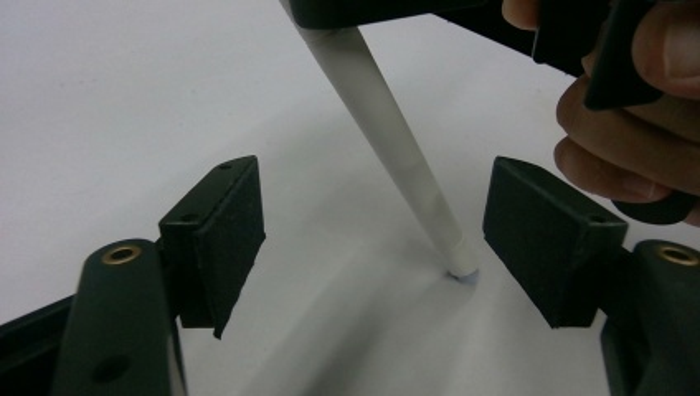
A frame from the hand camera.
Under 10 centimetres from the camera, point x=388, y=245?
no
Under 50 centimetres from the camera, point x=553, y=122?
yes
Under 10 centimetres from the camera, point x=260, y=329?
no
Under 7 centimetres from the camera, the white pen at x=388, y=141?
no
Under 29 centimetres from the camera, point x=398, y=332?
yes
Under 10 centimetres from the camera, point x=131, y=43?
no
